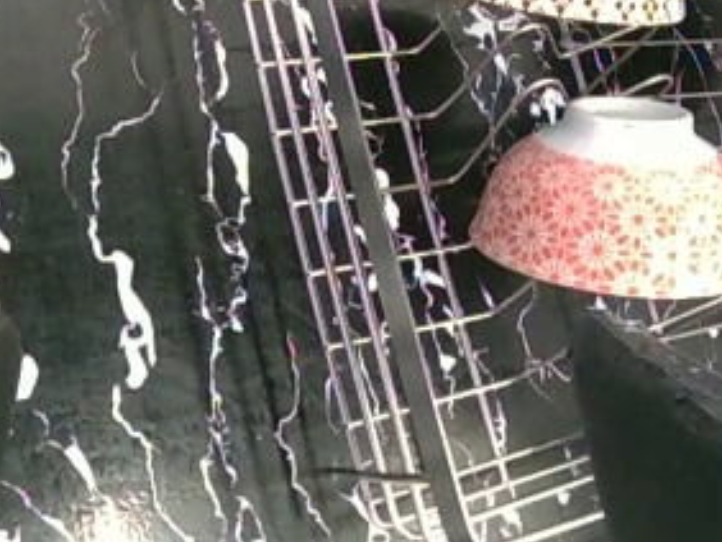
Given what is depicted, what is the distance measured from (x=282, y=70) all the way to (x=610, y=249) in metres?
0.16

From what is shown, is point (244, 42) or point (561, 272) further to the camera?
point (244, 42)

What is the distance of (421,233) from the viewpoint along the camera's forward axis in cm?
45.6

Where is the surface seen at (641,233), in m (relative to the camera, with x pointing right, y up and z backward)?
(0.100, 0.014, -0.364)

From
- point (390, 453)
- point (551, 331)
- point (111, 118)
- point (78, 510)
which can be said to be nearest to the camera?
point (78, 510)

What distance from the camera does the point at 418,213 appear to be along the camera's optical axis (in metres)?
0.46

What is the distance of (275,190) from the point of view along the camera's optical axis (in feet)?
1.39

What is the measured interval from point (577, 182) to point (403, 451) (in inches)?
5.20

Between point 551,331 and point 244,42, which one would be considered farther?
point 551,331

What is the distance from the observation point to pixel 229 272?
0.41 m

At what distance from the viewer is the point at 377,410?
421 mm

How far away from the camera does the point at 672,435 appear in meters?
0.12

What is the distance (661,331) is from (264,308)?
0.718 ft

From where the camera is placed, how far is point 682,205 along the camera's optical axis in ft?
1.21

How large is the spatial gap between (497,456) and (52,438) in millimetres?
194

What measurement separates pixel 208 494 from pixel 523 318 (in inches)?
6.86

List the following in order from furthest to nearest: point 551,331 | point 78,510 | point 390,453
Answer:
point 551,331 > point 390,453 > point 78,510

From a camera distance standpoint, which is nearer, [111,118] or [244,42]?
[111,118]

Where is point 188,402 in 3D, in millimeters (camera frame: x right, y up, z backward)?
(-67, -50, -385)

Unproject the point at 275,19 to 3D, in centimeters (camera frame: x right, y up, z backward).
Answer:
(-3.9, 11.3, -43.9)

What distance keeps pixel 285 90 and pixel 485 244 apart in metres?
0.11

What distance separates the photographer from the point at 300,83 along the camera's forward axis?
1.447 feet

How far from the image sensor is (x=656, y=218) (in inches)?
14.37
